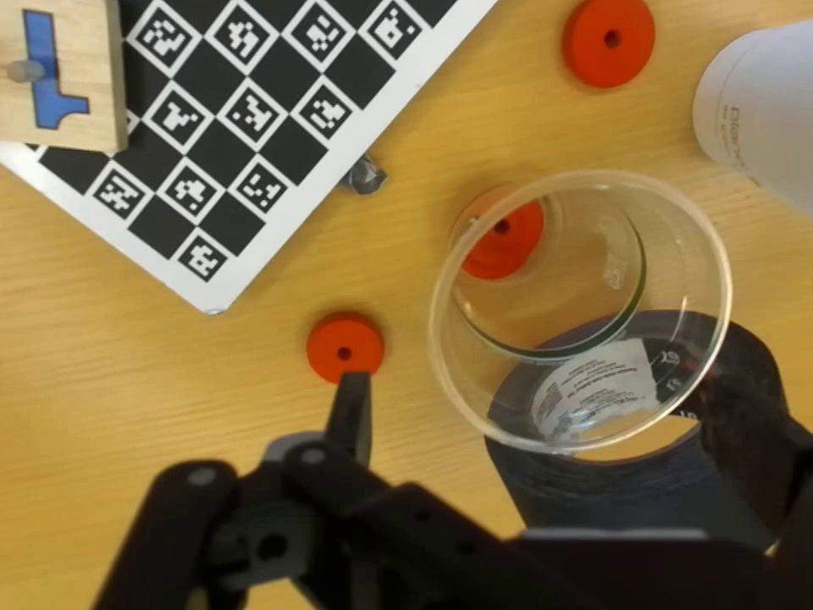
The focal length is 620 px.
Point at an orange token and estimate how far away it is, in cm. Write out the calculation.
Location: (610, 36)
Edges: (564, 44), (654, 44)
Span in the image = 654 - 564 = 90 px
True span ≈ 3.7 cm
Distance = focal length · true span / span in the image = 620 · 3.7 / 90 = 25.5 cm
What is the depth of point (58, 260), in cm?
27.2
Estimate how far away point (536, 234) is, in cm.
28.0
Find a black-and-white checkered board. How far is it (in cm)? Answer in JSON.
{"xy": [271, 81], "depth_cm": 23.6}
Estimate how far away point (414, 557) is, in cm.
8.3
